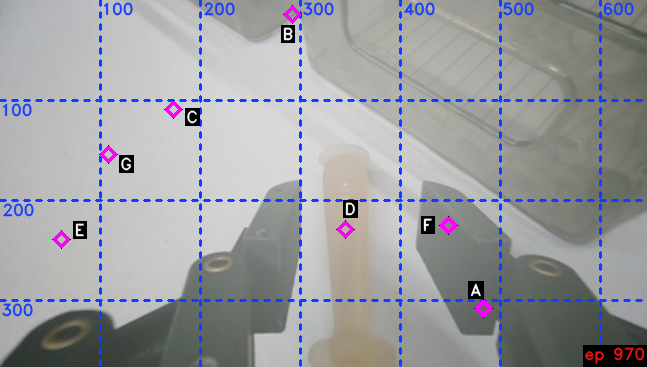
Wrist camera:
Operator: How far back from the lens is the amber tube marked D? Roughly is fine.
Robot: Close to 126 mm.
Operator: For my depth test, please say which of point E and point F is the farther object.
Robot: That would be point E.
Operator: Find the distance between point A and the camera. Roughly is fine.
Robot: The depth is 72 mm.
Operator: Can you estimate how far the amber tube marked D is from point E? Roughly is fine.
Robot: Approximately 128 mm.
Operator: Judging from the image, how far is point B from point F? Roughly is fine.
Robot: My estimate is 173 mm.
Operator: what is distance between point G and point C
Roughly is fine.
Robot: It's about 39 mm.
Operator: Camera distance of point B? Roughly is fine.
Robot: Depth: 204 mm.
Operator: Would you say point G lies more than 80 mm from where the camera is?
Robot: Yes.
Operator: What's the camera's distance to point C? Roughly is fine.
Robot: Depth: 183 mm.
